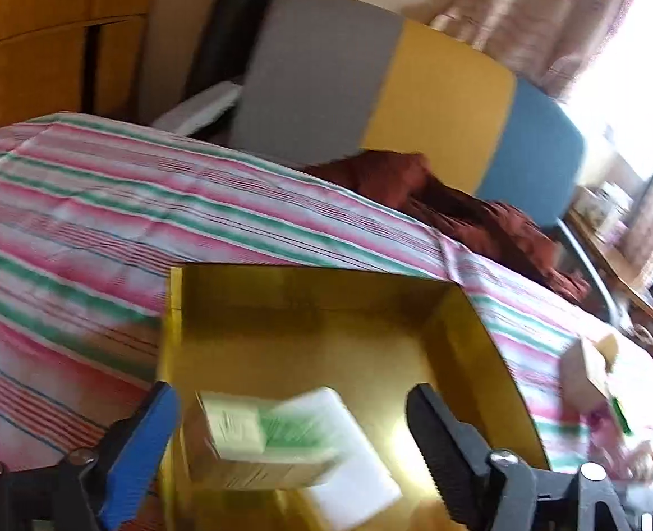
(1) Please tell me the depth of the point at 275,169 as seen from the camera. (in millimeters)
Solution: 489
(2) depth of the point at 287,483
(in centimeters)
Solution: 15.3
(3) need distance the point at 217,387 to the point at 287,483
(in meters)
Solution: 0.096
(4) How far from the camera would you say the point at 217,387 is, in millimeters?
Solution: 224
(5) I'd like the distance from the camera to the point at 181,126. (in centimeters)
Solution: 56.9
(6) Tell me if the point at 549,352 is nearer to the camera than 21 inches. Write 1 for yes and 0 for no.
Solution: 1
